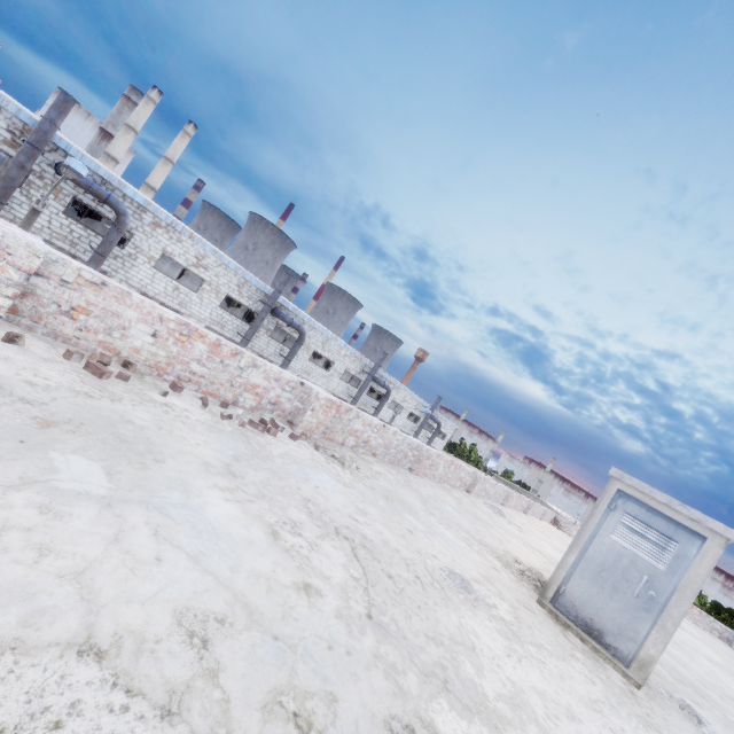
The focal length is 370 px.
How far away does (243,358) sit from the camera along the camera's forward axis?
5.32m

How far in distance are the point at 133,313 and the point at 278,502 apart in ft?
8.98

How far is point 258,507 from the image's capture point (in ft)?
10.2

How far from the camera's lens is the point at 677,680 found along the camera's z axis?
618cm

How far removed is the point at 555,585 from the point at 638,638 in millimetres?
1025

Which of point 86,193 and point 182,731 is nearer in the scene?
point 182,731

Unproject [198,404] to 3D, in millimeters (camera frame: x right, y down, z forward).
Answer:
(-2132, 473, 4656)

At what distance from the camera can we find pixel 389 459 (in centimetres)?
895

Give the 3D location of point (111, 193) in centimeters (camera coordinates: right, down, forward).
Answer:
(-1304, -888, 1875)

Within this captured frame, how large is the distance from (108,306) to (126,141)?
8228 cm

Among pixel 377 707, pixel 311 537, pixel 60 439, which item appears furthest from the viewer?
pixel 311 537

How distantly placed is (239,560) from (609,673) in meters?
5.05

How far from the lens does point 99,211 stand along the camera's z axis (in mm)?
18719

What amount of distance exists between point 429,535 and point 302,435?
248 cm

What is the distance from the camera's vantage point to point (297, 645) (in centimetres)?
198

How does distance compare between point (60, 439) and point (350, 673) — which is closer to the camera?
point (350, 673)

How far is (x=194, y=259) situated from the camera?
73.8 ft

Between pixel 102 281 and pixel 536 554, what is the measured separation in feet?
35.6

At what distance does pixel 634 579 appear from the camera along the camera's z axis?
196 inches

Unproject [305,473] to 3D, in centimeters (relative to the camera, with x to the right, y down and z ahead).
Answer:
(-78, 135, 466)

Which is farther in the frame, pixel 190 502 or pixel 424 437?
pixel 424 437

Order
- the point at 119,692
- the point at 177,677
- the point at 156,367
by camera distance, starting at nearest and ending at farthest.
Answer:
the point at 119,692 → the point at 177,677 → the point at 156,367

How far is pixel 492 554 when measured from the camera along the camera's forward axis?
21.7 ft
